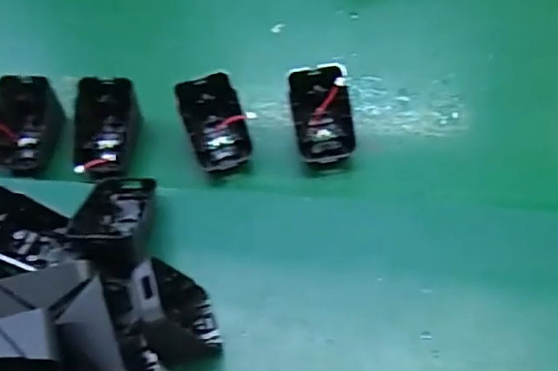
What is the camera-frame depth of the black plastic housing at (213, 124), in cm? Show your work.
Edges: (200, 77), (233, 172)
Actual span parallel to the image plane ≈ 7.3 cm
Span in the image = √((233 - 200)² + (172 - 77)²) = 101 px
Focal length ≈ 580 px
Depth = focal length × actual span / span in the image = 580 × 7.3 / 101 = 41.9 cm
